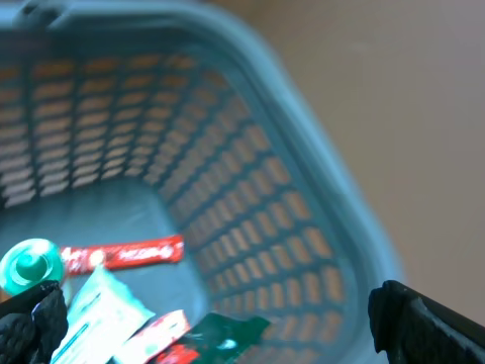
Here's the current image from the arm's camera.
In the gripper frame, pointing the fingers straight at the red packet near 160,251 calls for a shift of 79 mm left and 186 mm down.
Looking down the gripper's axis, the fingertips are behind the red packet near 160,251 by 261 mm.
